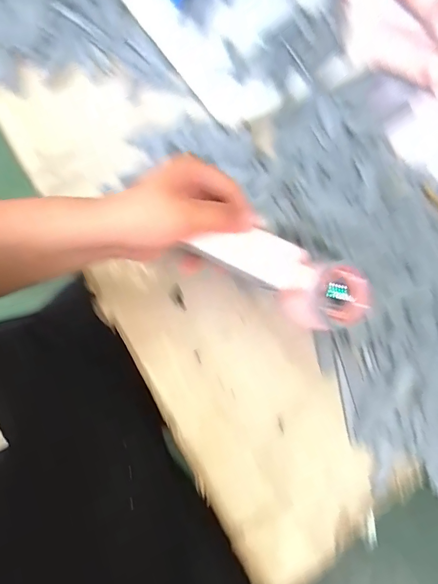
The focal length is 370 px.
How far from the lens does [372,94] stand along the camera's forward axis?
49.5 centimetres

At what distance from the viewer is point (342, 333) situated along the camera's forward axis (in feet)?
1.270

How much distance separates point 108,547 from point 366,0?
0.857 m

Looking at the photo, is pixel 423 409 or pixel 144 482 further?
pixel 144 482

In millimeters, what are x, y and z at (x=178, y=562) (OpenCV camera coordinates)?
(-57, 378, 520)

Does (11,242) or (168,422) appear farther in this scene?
(168,422)

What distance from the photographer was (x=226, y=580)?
0.501 metres

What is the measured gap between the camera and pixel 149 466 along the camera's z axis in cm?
57.9

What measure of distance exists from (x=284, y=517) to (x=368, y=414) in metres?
0.123

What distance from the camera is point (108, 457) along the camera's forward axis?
0.572m

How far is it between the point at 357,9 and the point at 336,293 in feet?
1.530

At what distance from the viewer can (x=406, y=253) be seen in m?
0.412

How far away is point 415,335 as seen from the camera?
0.383 meters

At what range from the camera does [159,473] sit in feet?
1.894

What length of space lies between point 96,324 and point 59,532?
0.295 meters

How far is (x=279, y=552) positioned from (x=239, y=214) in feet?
0.959

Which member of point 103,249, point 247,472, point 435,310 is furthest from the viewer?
point 435,310

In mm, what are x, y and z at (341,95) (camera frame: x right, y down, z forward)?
(165, -265, 502)

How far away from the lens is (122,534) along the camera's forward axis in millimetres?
537

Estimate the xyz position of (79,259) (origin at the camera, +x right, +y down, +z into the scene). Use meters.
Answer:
(-0.125, -0.029, 0.335)

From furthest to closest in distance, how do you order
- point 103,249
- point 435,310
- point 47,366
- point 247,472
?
1. point 47,366
2. point 435,310
3. point 247,472
4. point 103,249

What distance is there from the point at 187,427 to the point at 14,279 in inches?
8.69

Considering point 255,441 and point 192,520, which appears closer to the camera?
point 255,441
